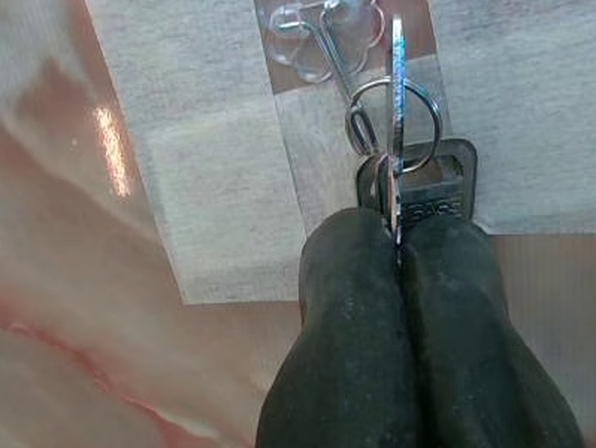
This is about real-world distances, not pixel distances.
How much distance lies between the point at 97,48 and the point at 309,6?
0.047 m

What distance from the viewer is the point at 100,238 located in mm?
148

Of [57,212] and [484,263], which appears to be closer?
[484,263]

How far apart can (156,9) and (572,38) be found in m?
0.079

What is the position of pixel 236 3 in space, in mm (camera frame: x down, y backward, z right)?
(-42, -116, -11)

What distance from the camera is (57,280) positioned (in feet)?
0.515

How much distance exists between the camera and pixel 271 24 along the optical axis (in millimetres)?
116

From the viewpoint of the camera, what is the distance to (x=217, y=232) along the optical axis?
13.7cm

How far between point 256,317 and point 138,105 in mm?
54

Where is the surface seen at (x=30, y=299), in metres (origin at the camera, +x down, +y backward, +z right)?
(0.020, -0.162, -0.069)

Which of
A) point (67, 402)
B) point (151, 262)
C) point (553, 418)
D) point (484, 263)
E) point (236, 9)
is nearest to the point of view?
point (553, 418)

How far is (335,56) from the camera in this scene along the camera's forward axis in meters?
0.114

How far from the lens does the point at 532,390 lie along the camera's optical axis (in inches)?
2.44

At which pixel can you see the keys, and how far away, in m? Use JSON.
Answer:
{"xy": [413, 179], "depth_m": 0.115}

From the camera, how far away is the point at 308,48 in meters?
0.115

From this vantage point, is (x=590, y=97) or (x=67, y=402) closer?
(x=590, y=97)

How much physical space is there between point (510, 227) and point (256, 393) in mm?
76

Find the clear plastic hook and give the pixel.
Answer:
[315, 14]

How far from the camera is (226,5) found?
0.384ft
